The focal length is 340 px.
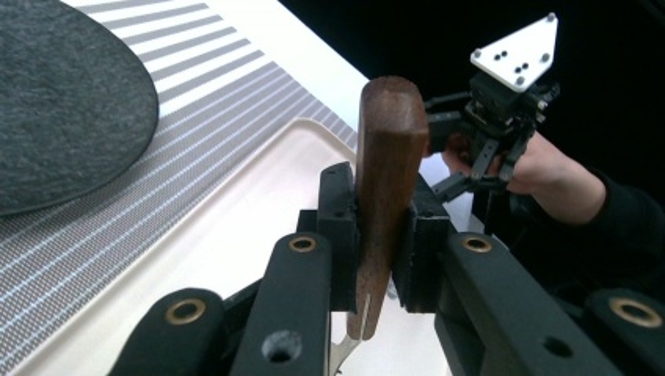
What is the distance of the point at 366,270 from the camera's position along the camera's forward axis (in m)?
0.097

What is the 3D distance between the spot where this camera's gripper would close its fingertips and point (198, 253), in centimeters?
17.5

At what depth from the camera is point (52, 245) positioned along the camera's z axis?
0.202 meters

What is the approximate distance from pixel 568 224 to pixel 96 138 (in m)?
0.487

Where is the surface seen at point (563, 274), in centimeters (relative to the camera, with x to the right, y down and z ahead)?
(32.8, 12.3, 47.8)

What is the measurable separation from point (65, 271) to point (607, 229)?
51.0 centimetres

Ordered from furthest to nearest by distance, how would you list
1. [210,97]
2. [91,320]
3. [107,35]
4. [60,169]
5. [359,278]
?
[210,97]
[107,35]
[60,169]
[91,320]
[359,278]

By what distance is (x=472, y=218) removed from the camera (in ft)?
1.588

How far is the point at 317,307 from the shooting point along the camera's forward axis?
2.21 inches

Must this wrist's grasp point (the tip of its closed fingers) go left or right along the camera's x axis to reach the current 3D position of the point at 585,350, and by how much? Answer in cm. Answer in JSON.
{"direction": "right", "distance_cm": 2.6}

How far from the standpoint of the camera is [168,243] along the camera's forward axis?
0.234 m

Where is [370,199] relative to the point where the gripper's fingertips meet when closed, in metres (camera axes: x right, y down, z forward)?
(-0.001, 0.001, -0.029)

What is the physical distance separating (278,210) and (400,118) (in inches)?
9.58

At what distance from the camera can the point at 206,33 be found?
39.4cm

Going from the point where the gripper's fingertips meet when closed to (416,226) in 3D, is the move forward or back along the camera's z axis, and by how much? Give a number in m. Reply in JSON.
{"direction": "back", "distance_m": 0.033}

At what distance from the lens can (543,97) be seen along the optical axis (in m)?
0.268

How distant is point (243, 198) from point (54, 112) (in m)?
0.145

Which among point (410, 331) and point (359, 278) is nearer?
point (359, 278)

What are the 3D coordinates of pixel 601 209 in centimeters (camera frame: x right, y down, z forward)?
(30.3, 2.4, 38.0)

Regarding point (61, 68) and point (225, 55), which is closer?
point (61, 68)

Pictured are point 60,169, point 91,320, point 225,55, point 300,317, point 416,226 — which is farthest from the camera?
point 225,55

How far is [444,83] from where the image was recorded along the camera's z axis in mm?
712

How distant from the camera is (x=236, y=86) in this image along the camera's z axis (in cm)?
37.1

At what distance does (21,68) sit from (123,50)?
0.226 feet

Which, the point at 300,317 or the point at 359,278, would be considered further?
the point at 359,278

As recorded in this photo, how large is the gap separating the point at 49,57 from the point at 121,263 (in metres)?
0.173

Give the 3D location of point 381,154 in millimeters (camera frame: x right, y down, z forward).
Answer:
(11, -7, 74)
